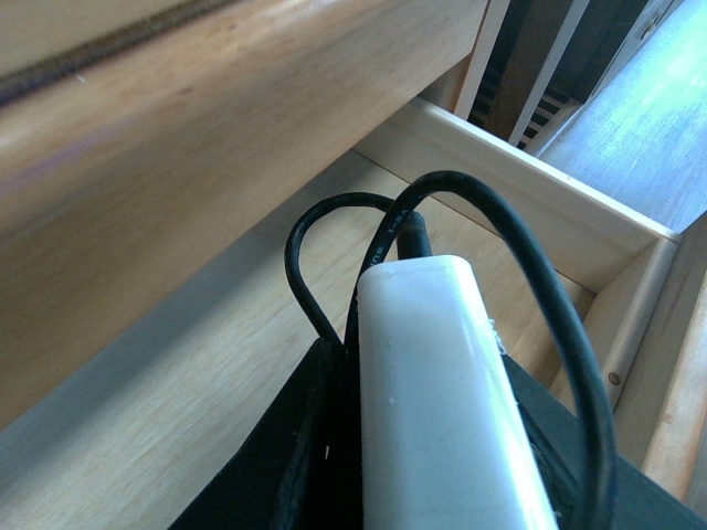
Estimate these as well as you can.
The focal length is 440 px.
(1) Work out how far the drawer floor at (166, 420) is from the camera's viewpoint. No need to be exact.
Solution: 25 centimeters
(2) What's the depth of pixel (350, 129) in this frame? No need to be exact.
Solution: 20 centimeters
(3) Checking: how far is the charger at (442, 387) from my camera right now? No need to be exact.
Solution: 7 centimeters
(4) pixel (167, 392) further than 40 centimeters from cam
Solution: No
